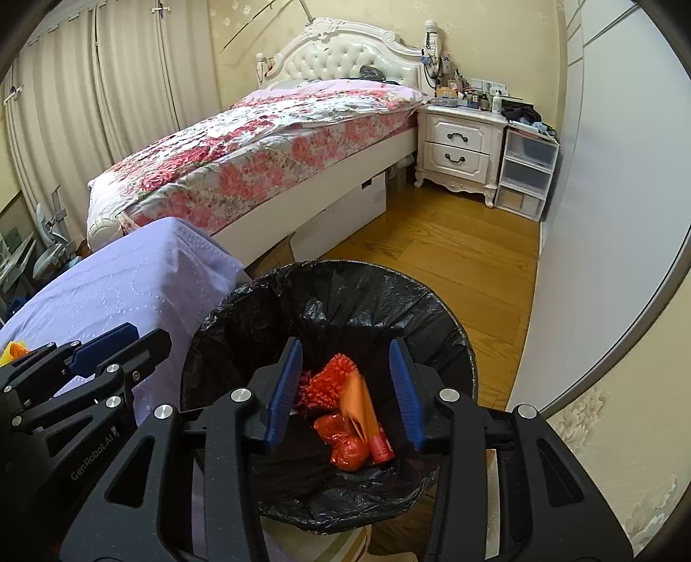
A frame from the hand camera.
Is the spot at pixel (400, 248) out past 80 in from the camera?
no
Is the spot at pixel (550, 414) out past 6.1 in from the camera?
yes
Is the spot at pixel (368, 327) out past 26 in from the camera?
no
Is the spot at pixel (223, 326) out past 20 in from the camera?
no
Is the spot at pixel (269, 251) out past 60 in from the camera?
no
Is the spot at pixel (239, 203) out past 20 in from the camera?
yes
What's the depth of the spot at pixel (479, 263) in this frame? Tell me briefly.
The spot at pixel (479, 263) lies at roughly 43.3 in from the camera.
